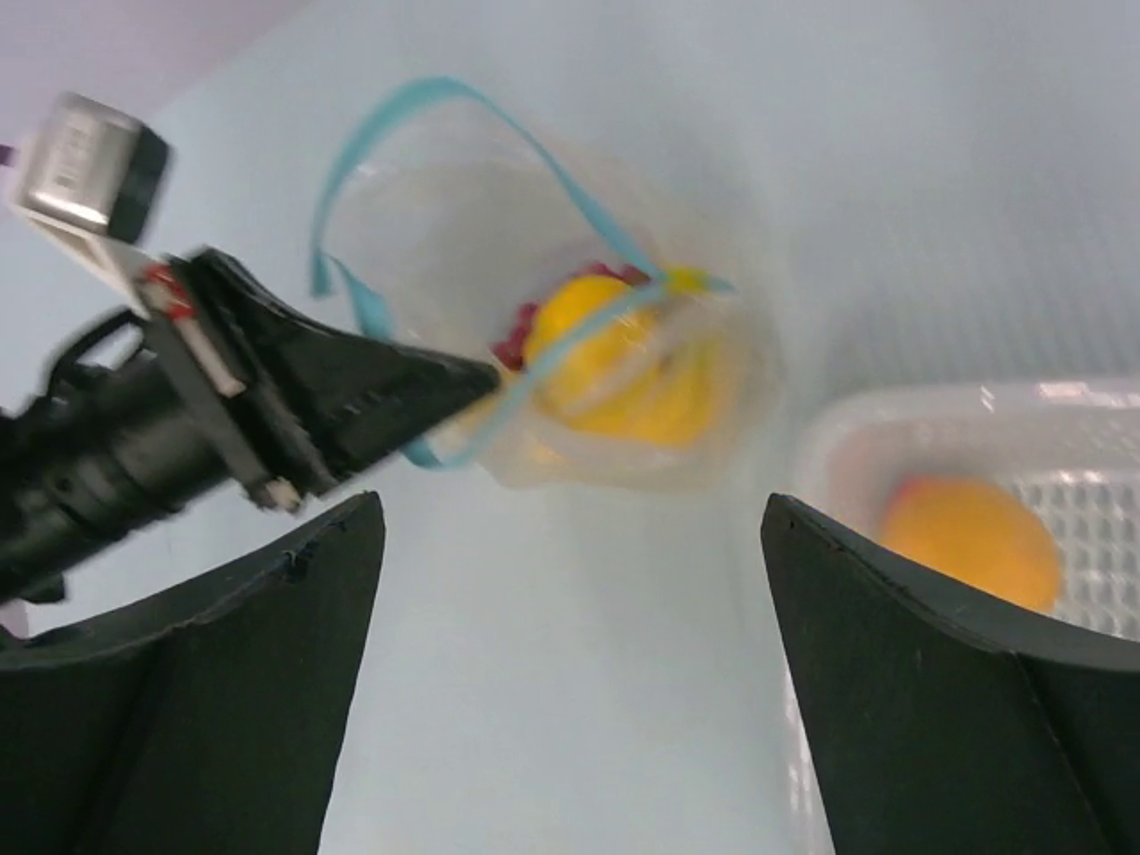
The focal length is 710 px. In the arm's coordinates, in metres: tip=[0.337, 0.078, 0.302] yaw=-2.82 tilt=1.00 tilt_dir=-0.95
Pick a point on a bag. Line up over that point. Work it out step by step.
Bag: at (588, 366)
Spot straight below the gripper: (792, 471)
Gap right in the image ~ -0.082 m
Gap up in the image ~ 0.056 m
Image right, in the arm's axes = (cos(yaw), sin(yaw)) = (cos(-2.82), sin(-2.82)) = (-0.949, -0.316)
Image up, in the arm's axes = (-sin(yaw), cos(yaw)) = (0.316, -0.949)
Move = gap right * image right + gap up * image up = -0.082 * (-0.949, -0.316) + 0.056 * (0.316, -0.949) = (0.096, -0.027) m
Target = tip + move = (0.337, 0.078) + (0.096, -0.027) = (0.433, 0.051) m
Distance to move = sqrt(0.096**2 + (-0.027)**2) = 0.100 m
Already lined up (within 0.02 m)? 0.100 >= 0.02, so no
